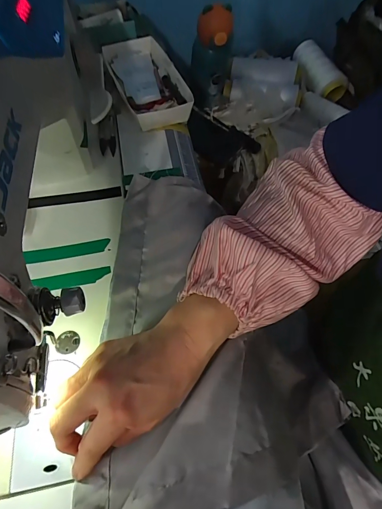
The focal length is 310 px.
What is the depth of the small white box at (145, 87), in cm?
49.7
